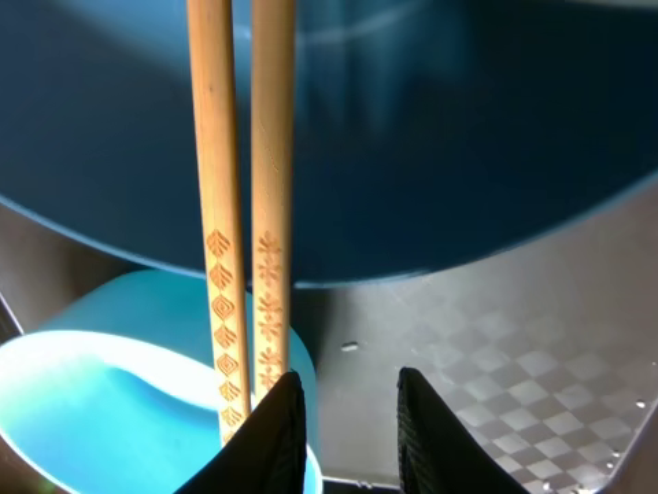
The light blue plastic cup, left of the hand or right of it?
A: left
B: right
A

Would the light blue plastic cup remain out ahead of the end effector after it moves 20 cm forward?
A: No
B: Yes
A

